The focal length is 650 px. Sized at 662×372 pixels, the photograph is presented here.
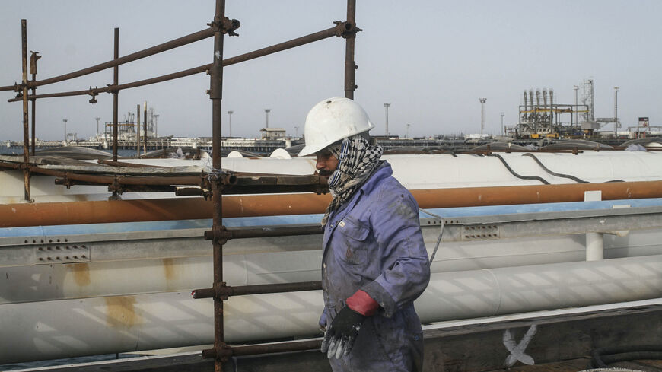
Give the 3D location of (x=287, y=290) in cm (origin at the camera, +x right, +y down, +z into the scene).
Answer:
(-30, 72, 444)

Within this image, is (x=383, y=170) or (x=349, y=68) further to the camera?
(x=349, y=68)

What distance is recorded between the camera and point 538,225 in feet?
19.9

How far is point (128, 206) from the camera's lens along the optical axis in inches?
203

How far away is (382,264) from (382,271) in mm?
32

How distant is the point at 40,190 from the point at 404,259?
226 inches

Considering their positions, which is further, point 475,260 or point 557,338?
point 475,260

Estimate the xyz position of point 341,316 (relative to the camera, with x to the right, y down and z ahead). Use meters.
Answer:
(0.04, 0.55, 2.73)

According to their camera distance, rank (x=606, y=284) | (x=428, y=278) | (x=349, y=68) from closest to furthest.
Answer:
(x=428, y=278) → (x=349, y=68) → (x=606, y=284)

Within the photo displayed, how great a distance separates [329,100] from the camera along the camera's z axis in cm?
326

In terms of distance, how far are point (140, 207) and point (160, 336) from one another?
40.2 inches

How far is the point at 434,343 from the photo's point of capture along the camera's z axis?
5.02m

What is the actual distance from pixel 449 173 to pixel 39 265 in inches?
263

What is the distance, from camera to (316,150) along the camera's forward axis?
10.2 ft

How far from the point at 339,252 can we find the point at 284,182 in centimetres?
145

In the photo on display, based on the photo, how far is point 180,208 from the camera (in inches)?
207

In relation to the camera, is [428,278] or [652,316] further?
[652,316]

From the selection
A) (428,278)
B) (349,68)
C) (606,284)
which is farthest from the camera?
(606,284)

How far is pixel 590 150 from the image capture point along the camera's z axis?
605 inches

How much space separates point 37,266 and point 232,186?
2023 millimetres

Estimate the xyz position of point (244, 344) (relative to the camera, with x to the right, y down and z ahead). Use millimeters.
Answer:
(-822, 1506, 6184)

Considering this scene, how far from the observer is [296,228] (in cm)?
450

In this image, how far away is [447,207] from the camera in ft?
20.9
